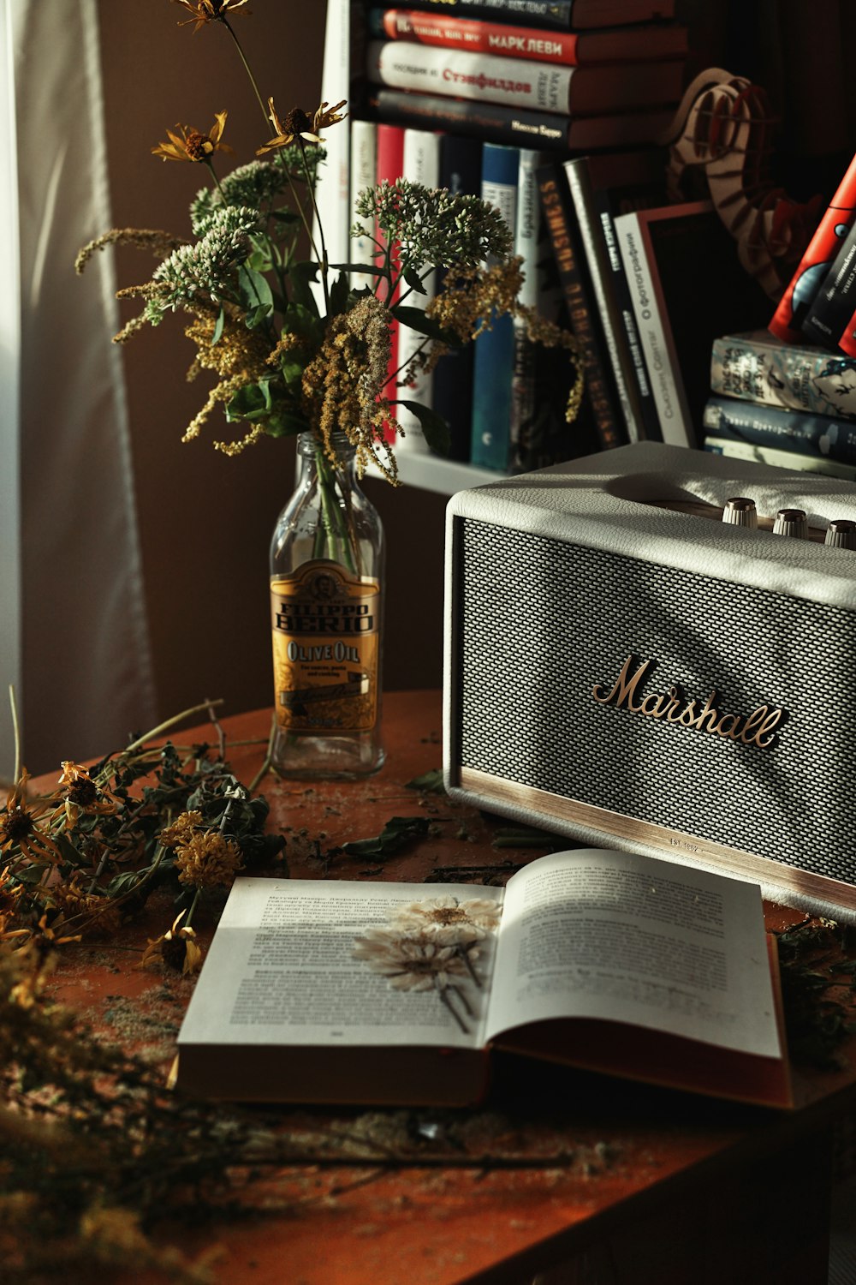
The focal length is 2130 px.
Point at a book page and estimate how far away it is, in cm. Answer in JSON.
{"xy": [325, 976], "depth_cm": 98.2}
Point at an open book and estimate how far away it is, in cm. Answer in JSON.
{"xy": [485, 983], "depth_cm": 97.6}
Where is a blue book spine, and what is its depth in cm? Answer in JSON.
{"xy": [501, 328], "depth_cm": 134.6}
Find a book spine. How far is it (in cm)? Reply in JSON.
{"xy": [457, 357], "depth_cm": 137.5}
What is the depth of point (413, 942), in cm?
100.9
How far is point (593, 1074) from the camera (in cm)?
95.9
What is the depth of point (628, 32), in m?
1.272
